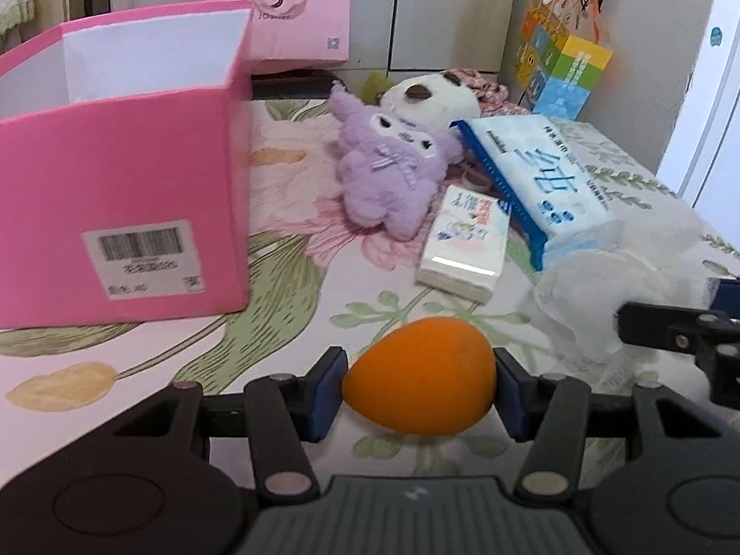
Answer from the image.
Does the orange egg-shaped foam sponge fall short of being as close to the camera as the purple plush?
no

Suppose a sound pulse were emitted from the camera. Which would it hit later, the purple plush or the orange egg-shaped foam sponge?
the purple plush

